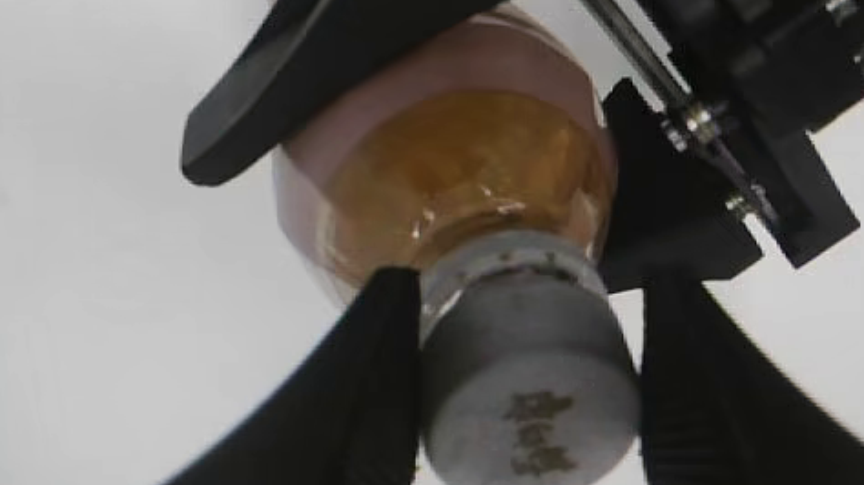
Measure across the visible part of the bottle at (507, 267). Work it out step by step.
True size ~ 6.8 cm
Edges: (382, 70), (624, 449)
Apparent size = sqrt((624 - 382)**2 + (449 - 70)**2) = 450 px
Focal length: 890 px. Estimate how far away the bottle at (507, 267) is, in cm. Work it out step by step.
Depth = focal length * true size / apparent size = 890 * 6.8 / 450 = 13.4 cm
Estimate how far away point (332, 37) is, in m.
0.135
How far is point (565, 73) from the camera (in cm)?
15.7
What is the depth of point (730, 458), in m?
0.077
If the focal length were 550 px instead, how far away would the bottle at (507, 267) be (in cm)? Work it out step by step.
Depth = focal length * true size / apparent size = 550 * 6.8 / 450 = 8.3 cm
